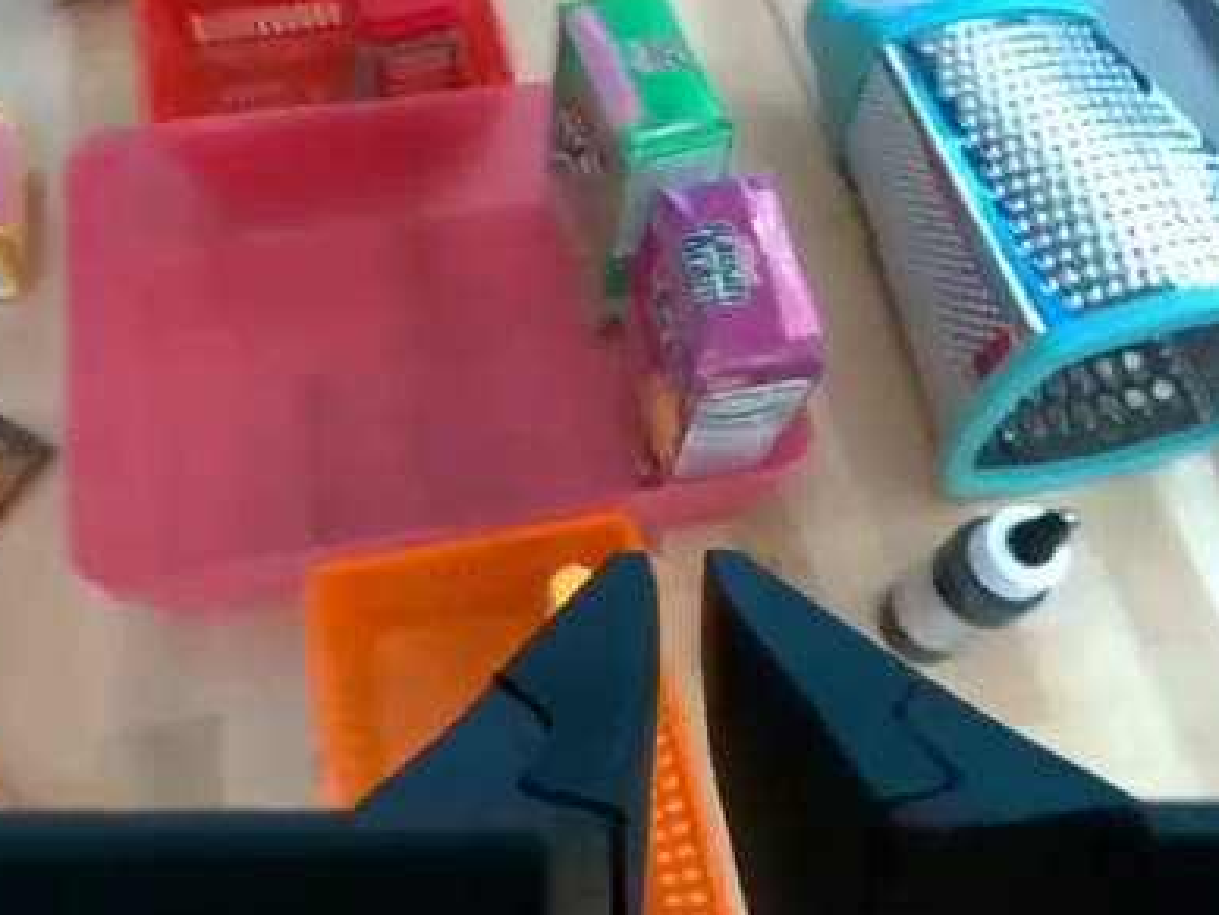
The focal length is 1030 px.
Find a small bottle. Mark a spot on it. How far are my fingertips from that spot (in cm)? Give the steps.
Where the fingertips would meet: pixel (699, 604), depth ≈ 10.9 cm
Small bottle: pixel (994, 573), depth ≈ 32.2 cm
Forward = object depth − fingertip depth = 32.2 − 10.9 = 21.3 cm
Right of the fingertips ≈ 11.4 cm
Down from the fingertips ≈ 2.7 cm
Distance = √(forward² + right² + down²) = √(21.3² + 11.4² + 2.7²) = 24.3 cm
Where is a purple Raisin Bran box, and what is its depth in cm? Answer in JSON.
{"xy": [727, 331], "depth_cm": 30.8}
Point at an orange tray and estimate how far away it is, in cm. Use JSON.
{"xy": [428, 611], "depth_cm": 37.5}
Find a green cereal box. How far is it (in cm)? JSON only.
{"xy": [639, 111], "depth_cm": 34.1}
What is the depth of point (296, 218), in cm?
45.6
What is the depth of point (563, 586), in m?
0.332
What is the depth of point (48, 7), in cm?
49.9
